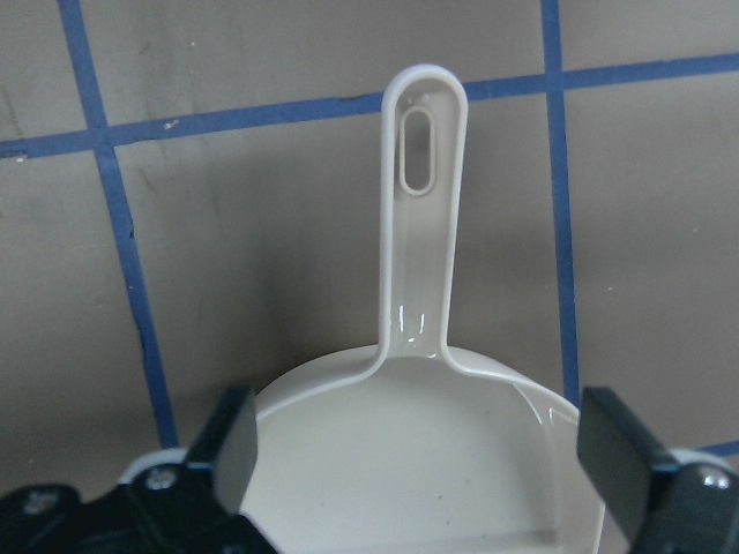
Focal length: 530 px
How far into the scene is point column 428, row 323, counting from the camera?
296 mm

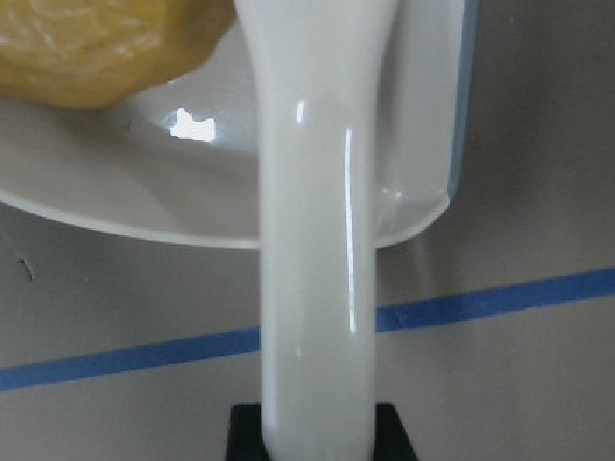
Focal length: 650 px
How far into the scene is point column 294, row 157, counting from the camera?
128 mm

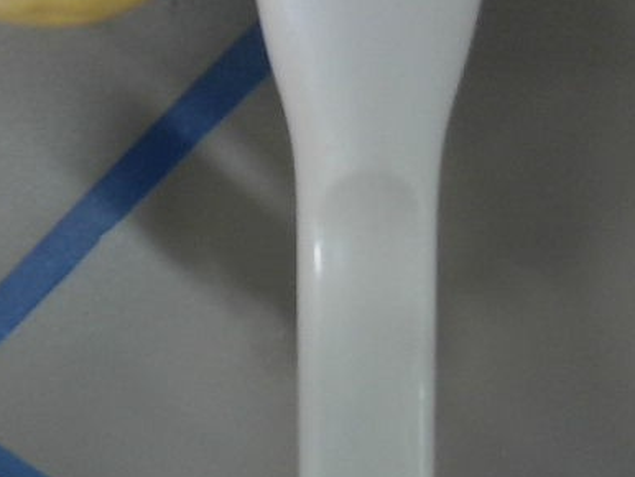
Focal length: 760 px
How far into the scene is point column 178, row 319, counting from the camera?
190 mm

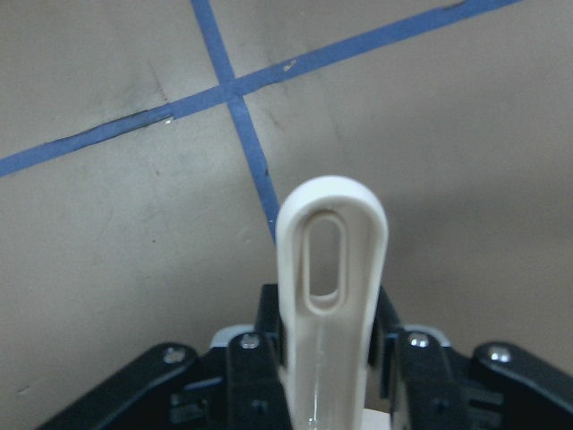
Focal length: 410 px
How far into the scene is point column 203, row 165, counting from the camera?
238 mm

